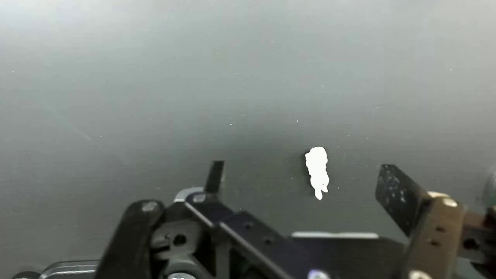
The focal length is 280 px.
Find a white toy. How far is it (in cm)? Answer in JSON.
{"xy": [317, 171], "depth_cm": 52.0}
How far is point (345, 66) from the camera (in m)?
0.487
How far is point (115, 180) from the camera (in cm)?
54.7
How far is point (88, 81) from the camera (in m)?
0.486
